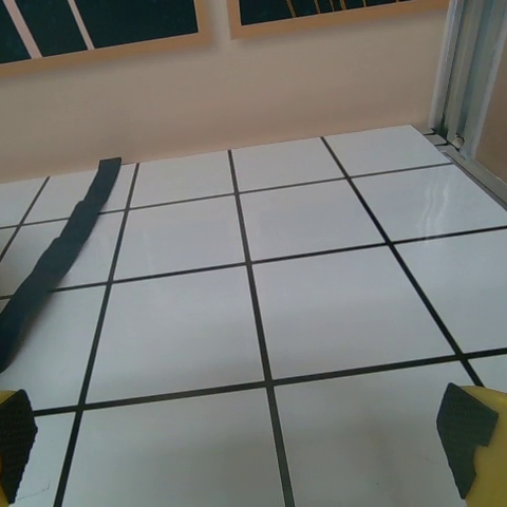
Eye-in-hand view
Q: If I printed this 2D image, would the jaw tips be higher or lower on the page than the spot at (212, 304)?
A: lower
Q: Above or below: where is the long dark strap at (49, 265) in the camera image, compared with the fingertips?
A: above
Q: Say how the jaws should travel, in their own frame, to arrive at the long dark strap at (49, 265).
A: left by 0.137 m, down by 0.073 m, forward by 0.210 m
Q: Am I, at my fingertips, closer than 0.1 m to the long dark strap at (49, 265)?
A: no
